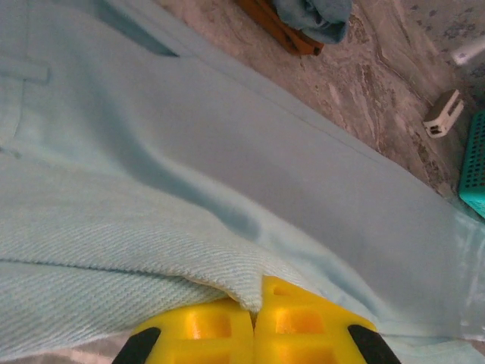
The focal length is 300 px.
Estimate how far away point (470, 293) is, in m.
0.584
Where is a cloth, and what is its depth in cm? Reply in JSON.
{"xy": [144, 180], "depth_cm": 27.6}
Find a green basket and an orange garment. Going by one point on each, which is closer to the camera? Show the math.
Green basket: pixel (472, 180), depth ≈ 55.1 cm
Orange garment: pixel (261, 10), depth ≈ 33.5 cm
Comparison: 33.5 < 55.1
Closer to the camera: orange garment
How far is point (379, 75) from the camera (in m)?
0.470
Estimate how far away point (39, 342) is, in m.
0.068
